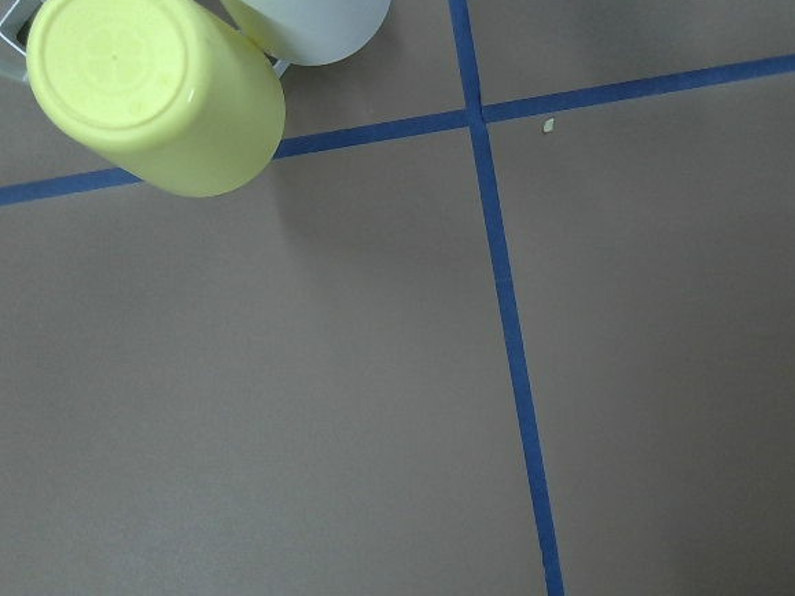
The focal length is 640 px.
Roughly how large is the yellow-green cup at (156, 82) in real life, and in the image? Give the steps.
Actual size ≈ 9.7 cm
Edges: (39, 11), (272, 154)
Size in pixels = sqrt((272 - 39)^2 + (154 - 11)^2) = 273 px
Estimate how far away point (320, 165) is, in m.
0.357
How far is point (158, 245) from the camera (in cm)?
35.7
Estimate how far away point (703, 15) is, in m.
0.359
